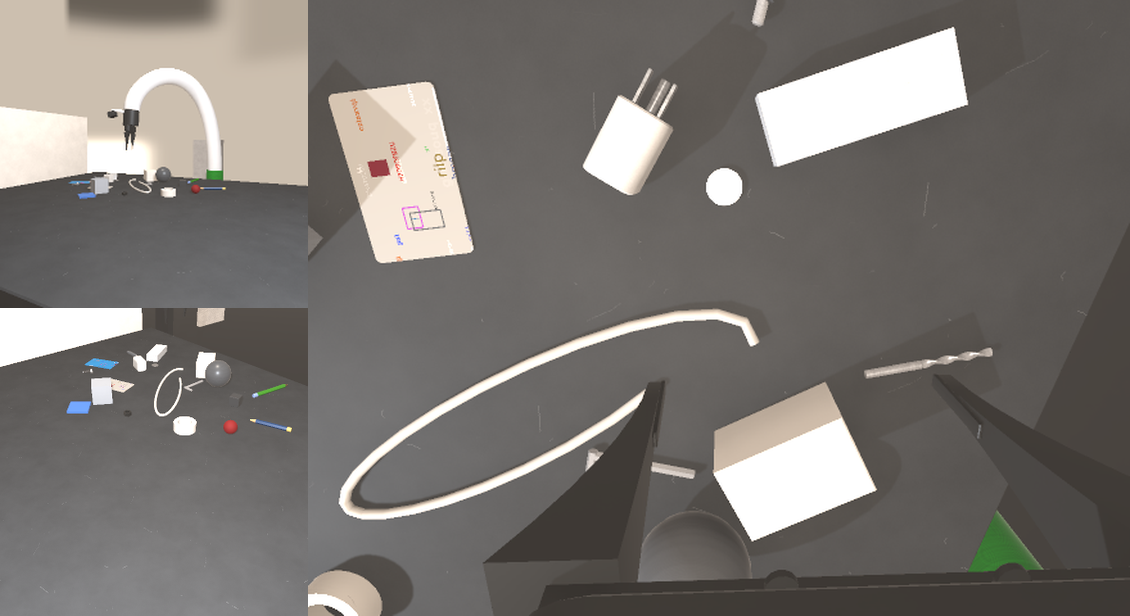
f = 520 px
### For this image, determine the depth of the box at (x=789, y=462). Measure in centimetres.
It's roughly 26.5 centimeters from the lens.

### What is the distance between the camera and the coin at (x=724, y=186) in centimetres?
About 27.1 centimeters from the camera.

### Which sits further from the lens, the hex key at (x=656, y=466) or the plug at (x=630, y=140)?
I think the hex key.

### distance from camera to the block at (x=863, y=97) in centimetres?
I'd say 24.3 centimeters.

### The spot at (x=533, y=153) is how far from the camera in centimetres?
Looks like 26.9 centimeters.

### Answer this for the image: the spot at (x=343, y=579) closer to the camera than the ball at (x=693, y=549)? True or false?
false

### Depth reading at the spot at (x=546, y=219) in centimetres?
Roughly 27.8 centimeters.

